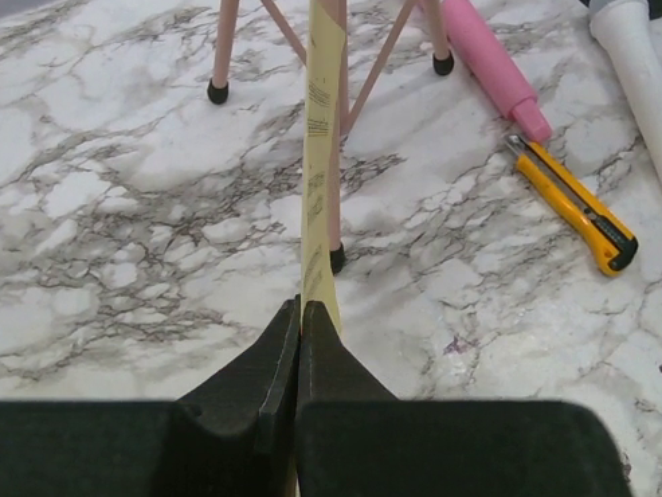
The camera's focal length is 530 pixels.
Input: how far away is pixel (533, 220) from the camera in this shot
Reply in plain English.
Output: From where the picture was taken, pixel (533, 220) is about 43.3 cm away.
Input: I'd like the distance from the camera to pixel (234, 100). Reply in plain English.
Output: Relative to the camera, pixel (234, 100) sits at a depth of 50.0 cm.
Input: Along the viewing direction, how far away is pixel (183, 387)? Reply in plain English.
Output: Pixel (183, 387) appears at a camera distance of 38.7 cm.
Input: Need depth of pixel (235, 179) from the camera. Reply in plain English.
Output: The distance from the camera to pixel (235, 179) is 46.2 cm.
Input: What's the length of the vector from pixel (105, 219) to pixel (235, 179)? Reply in plain English.
Output: Measured in 3D, the distance from pixel (105, 219) to pixel (235, 179) is 11.7 cm.
Input: How far away does pixel (105, 219) sit from the point where this was shot? Reply in plain English.
Output: Pixel (105, 219) sits 45.0 cm from the camera.
